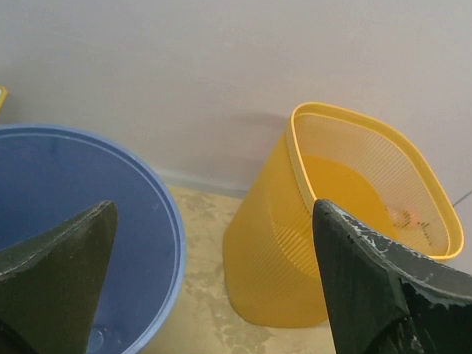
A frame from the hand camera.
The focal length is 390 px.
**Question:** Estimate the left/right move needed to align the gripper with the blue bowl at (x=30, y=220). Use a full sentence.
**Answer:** For the fingers to line up with the blue bowl at (x=30, y=220), the hand should shift 23 centimetres to the left.

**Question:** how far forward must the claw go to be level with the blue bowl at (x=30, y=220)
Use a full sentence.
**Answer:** The gripper's remaining advance to be level with the blue bowl at (x=30, y=220) is 16 centimetres.

